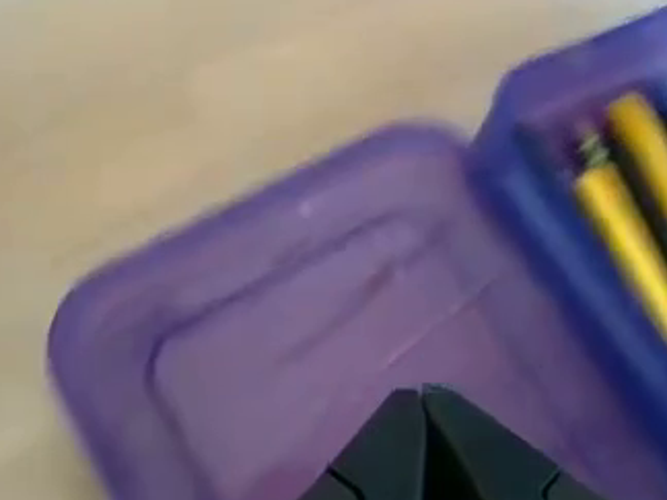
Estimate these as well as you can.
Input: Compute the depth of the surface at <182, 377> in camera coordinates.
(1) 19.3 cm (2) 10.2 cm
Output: 1
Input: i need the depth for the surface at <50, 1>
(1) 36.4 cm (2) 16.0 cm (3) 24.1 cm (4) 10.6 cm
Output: 3
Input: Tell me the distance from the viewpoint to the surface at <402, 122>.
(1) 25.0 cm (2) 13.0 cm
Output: 1
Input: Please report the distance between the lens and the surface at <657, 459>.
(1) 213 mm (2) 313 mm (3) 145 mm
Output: 1
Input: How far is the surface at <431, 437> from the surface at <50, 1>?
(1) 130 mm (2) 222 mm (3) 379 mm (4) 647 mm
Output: 2
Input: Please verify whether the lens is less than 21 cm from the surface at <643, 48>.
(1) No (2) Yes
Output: 1
